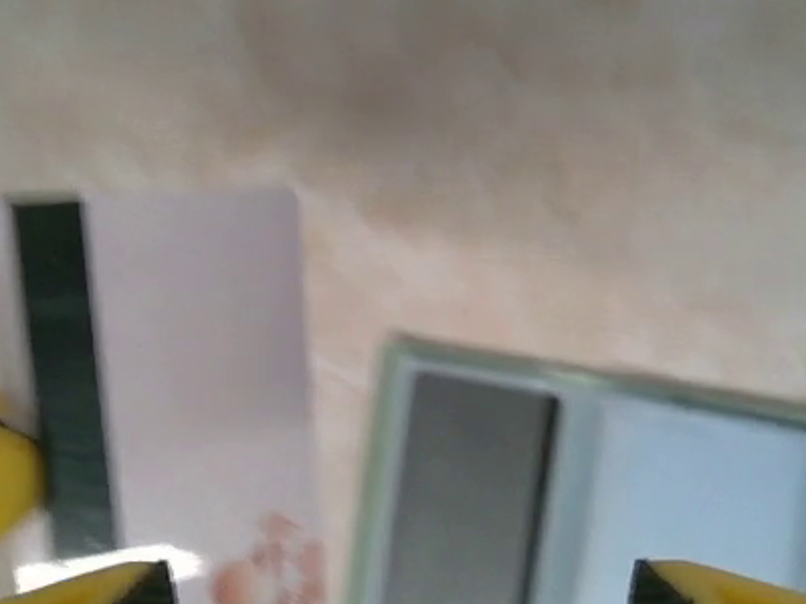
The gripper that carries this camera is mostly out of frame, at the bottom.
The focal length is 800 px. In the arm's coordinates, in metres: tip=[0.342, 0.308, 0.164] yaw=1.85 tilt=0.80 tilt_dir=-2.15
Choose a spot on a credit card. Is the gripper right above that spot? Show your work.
Credit card: pixel (188, 394)
Where the gripper would land: (706, 483)
Error right in the picture ≈ -0.055 m
Error up in the picture ≈ 0.024 m
Picture right, in the arm's axes = (cos(yaw), sin(yaw)) = (cos(1.85), sin(1.85)) = (-0.276, 0.961)
Picture up, in the arm's axes = (-sin(yaw), cos(yaw)) = (-0.961, -0.276)
Move = error right × picture right + error up × picture up = -0.055 × (-0.276, 0.961) + 0.024 × (-0.961, -0.276) = (-0.008, -0.059) m
New position = tip + move = (0.342, 0.308) + (-0.008, -0.059) = (0.334, 0.249) m
Length of the move = √((-0.008)² + (-0.059)²) = 0.060 m
Lined up (within 0.02 m)? 0.060 ≥ 0.02, so no
